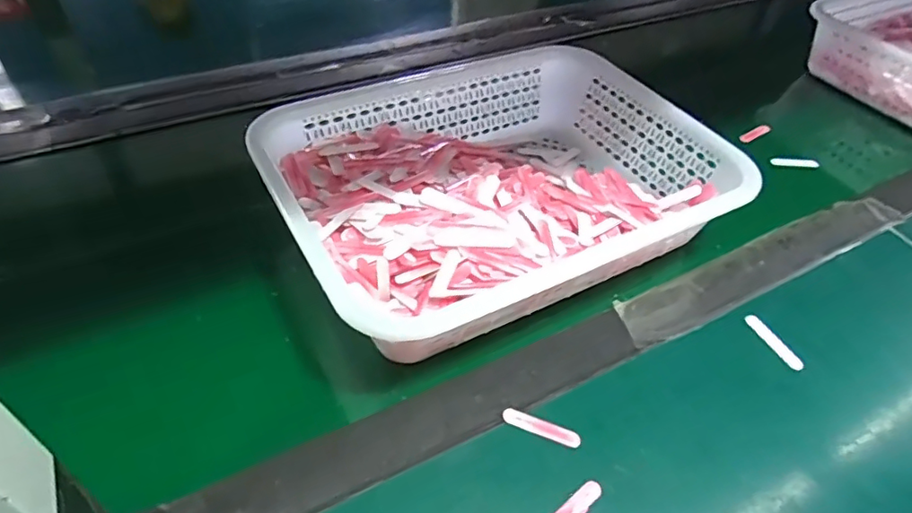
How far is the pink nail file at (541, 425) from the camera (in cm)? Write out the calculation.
Endpoints: (502, 413), (580, 443)
True span ≈ 5.5 cm
Apparent span = √((580 - 502)² + (443 - 413)²) = 84 px
Focal length ≈ 560 px
Distance = focal length · true span / apparent span = 560 · 5.5 / 84 = 36.7 cm
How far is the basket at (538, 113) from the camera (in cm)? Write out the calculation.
Endpoints: (335, 312), (729, 140)
True span ≈ 37.0 cm
Apparent span = √((729 - 335)² + (312 - 140)²) = 430 px
Distance = focal length · true span / apparent span = 560 · 37.0 / 430 = 48.2 cm
